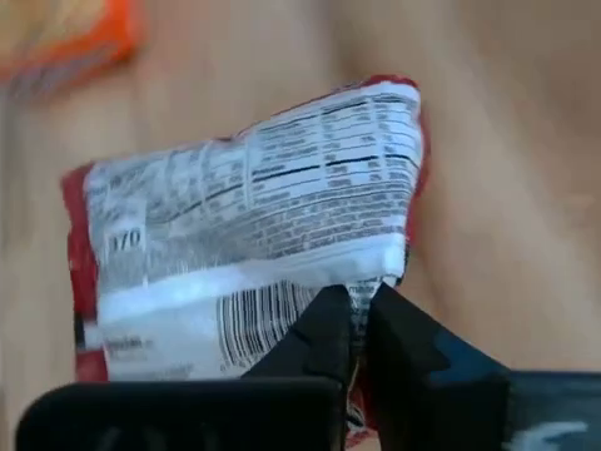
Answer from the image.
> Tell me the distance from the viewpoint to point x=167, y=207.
128 mm
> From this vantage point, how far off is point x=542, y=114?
119 mm
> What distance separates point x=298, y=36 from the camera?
164 mm
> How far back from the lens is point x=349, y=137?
109 mm
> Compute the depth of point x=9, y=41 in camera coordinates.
202 mm
